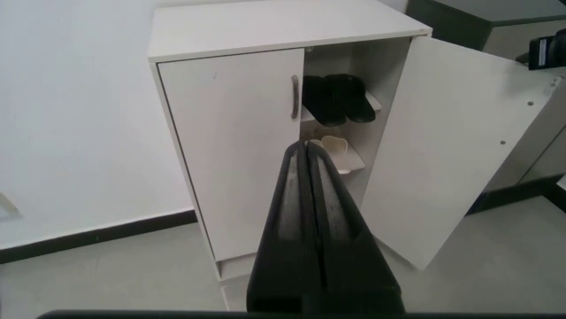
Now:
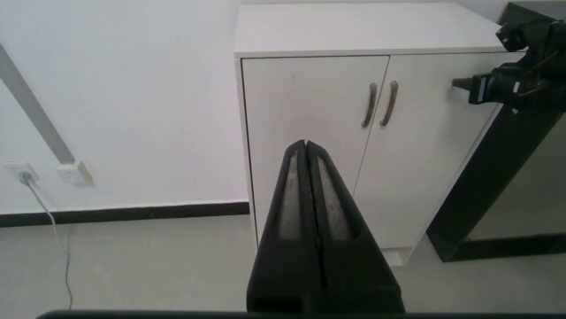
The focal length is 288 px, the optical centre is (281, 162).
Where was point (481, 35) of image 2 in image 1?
[387, 22]
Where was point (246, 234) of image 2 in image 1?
[202, 241]
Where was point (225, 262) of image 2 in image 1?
[184, 274]
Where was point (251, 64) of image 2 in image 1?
[168, 67]
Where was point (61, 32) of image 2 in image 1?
out of view
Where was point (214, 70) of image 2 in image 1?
[140, 78]
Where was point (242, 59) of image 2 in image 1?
[158, 64]
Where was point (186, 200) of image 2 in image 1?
[133, 217]
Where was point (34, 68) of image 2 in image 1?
out of view
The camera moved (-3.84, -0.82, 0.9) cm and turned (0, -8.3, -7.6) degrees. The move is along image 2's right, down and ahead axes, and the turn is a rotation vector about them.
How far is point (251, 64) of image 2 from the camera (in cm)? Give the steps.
In image 1: (168, 67)
Lens distortion: small
Without the rotation = (168, 67) rotated by (0, 8.3, 7.6) degrees = (226, 60)
Parallax in x = 226 − 251 = -25 px
Pixels from centre = 226 − 281 = -55 px
Depth = (focal length × move right − pixels from centre × move ahead) / parallax = (288 × (-3.84) − (-55) × 0.9) / (-25) = (-1105.92 − (-49.5)) / (-25) = -1056.42 / (-25) = 42.3 cm
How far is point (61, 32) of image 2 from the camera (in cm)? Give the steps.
In image 1: out of view, so can't triangulate
Estimated depth ≈ 62.6 cm
